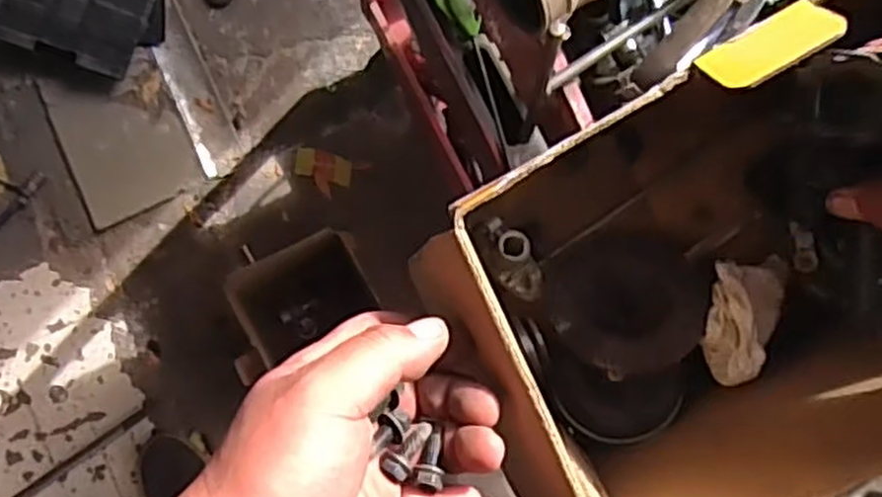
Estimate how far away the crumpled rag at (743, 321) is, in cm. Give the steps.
Endpoints: (753, 265), (730, 387)
Actual size ≈ 7.5 cm
Size in the image = sqrt((753 - 730)^2 + (387 - 265)^2) = 124 px
Focal length ≈ 780 px
Distance = focal length * actual size / size in the image = 780 * 7.5 / 124 = 47.2 cm
